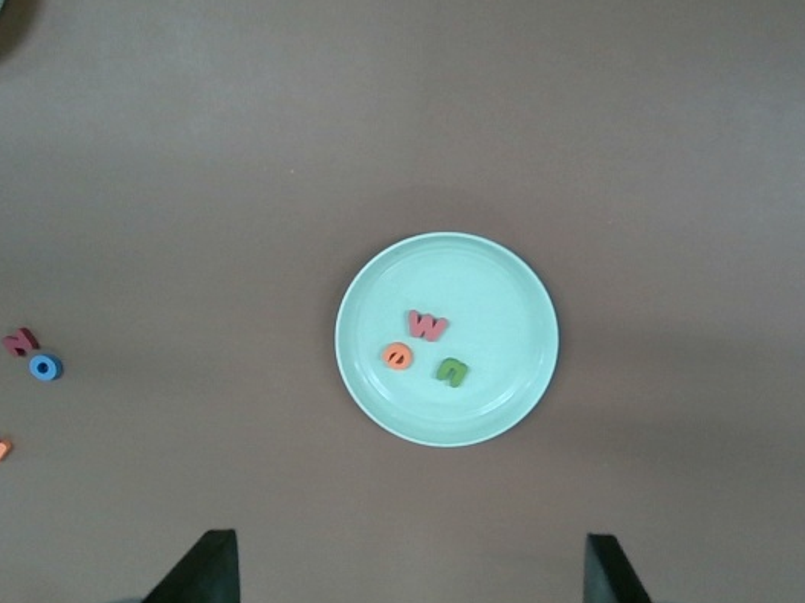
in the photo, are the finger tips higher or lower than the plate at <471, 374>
In the photo, the finger tips appear lower than the plate at <471, 374>.
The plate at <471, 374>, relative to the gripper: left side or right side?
Right.
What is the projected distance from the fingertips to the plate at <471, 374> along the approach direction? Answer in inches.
Around 15.5in to go.
